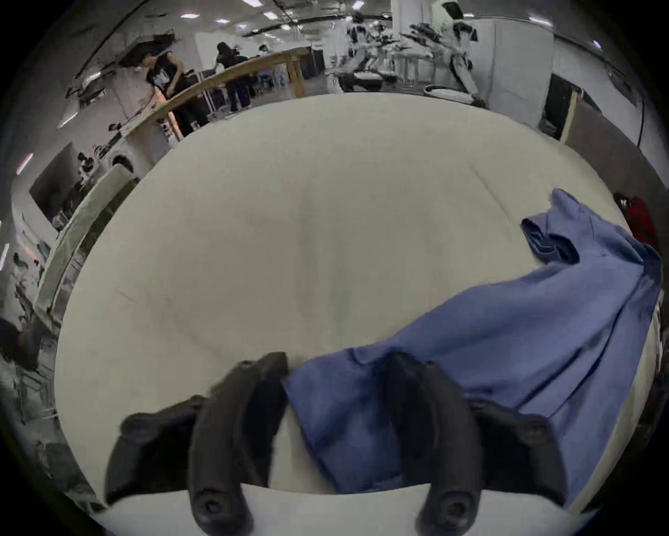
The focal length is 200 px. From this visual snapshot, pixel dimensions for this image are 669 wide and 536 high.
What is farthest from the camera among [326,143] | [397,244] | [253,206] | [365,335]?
[326,143]

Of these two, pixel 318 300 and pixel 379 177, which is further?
pixel 379 177

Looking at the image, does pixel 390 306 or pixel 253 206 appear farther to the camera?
pixel 253 206

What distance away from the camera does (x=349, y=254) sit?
145 mm

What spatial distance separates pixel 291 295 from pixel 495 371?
141 mm

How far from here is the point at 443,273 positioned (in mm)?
128

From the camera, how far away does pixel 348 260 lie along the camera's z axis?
5.62 inches

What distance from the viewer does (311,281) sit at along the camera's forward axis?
0.450ft

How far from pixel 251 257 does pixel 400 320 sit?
0.125 m

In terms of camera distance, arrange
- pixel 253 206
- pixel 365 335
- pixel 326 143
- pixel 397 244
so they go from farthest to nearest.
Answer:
pixel 326 143 → pixel 253 206 → pixel 397 244 → pixel 365 335

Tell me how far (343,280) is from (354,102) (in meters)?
0.572

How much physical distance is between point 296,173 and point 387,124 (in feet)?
0.735

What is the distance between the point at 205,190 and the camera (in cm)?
24.1

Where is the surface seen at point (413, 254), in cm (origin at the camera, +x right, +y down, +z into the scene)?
(5.8, -1.0, 14.0)

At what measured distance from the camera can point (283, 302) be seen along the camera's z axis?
0.428 ft

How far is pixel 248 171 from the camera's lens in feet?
0.801

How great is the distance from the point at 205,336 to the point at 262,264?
2.83 inches

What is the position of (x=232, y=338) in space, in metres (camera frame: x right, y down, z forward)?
(-0.070, 0.048, 0.120)

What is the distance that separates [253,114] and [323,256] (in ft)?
2.262

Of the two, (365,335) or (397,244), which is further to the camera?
(397,244)

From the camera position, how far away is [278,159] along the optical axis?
0.821 feet

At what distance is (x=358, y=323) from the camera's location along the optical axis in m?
0.117

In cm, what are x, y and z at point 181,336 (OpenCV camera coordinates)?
(-12.3, 5.5, 12.2)
